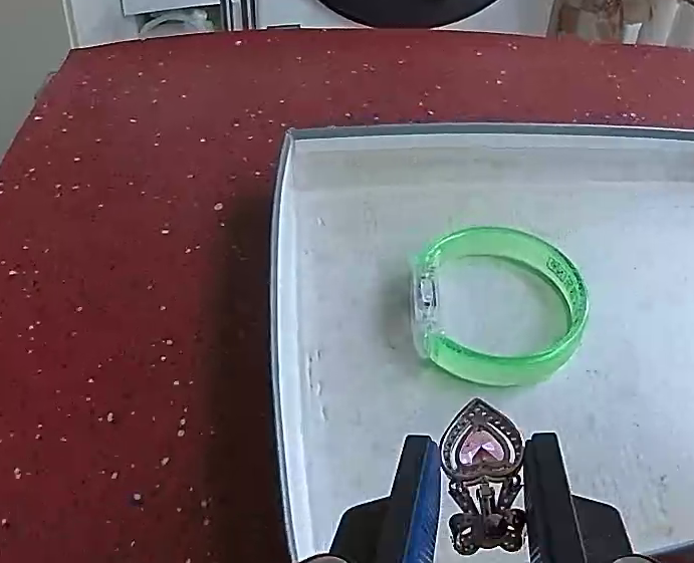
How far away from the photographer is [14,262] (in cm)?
28.9

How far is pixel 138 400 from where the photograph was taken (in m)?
0.234

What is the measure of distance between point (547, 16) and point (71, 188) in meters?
1.159

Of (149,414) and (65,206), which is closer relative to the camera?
(149,414)

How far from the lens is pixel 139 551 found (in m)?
0.193

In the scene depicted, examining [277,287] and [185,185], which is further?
[185,185]

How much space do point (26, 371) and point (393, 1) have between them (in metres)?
1.067

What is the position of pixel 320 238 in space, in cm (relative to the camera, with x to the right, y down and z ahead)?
(-1.2, -2.0, 28.6)

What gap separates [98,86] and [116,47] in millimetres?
57

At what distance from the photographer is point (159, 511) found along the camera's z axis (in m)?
0.203

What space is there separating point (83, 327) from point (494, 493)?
0.207m

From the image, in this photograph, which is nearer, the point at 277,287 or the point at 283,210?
the point at 277,287

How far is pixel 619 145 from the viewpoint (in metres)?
0.299

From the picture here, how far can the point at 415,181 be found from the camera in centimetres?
30.6

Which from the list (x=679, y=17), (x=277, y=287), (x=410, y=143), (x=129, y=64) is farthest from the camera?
(x=679, y=17)

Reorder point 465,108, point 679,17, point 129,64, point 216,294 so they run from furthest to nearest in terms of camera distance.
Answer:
point 679,17
point 129,64
point 465,108
point 216,294

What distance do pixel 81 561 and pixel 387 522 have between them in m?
0.157

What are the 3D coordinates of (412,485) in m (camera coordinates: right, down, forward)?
(0.010, 0.034, 0.098)

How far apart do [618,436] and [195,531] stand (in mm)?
158

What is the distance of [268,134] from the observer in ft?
1.148

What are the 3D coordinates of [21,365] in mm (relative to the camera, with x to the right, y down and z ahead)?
(-146, 35, 247)

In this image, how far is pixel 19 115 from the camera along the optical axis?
88.9 centimetres

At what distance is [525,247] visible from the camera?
26.4 cm
